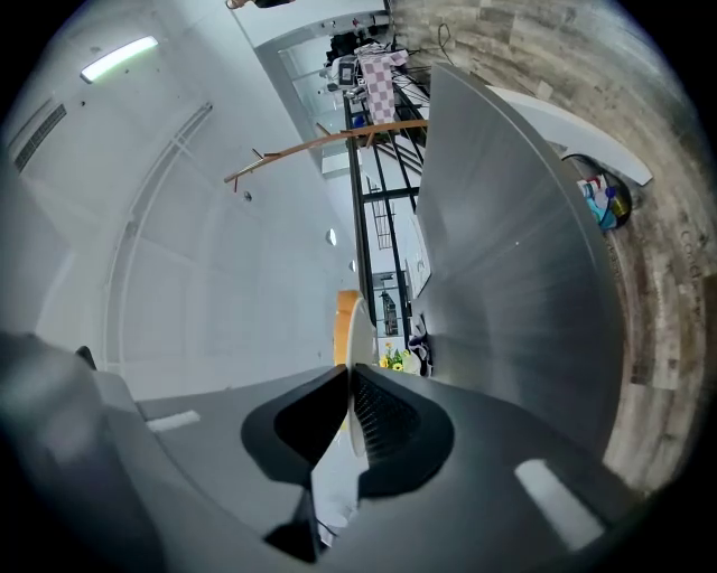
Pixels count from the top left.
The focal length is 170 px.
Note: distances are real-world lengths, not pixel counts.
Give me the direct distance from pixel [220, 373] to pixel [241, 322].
I'd say 100 centimetres.
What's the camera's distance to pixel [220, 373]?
Estimated at 217 centimetres.
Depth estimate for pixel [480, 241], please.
Close to 17 centimetres.
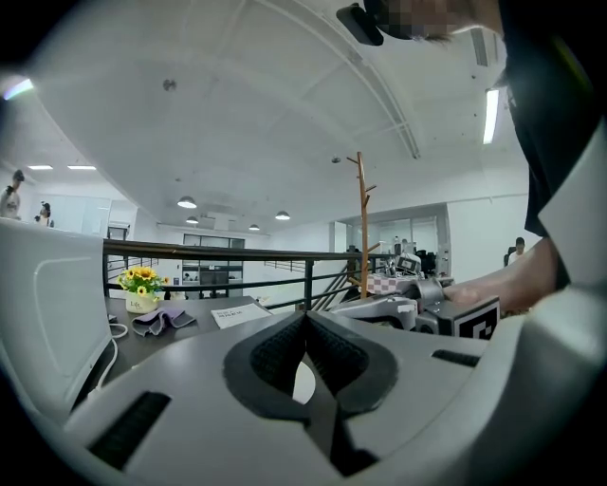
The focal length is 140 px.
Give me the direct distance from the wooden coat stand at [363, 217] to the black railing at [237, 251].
I'd say 80 centimetres.
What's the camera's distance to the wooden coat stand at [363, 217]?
Estimated at 84 centimetres.
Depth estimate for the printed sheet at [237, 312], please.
Close to 49 centimetres.
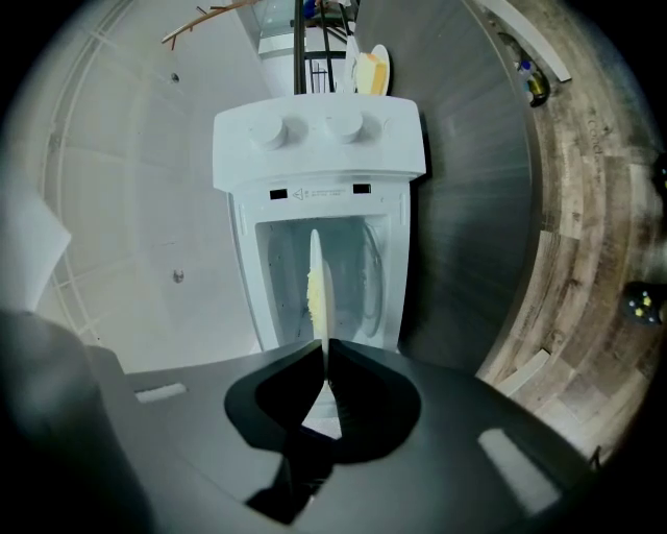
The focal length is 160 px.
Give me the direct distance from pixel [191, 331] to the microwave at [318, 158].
I'd say 303 centimetres.
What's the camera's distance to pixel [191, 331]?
Estimated at 191 centimetres.
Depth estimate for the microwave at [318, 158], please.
Close to 15 centimetres.
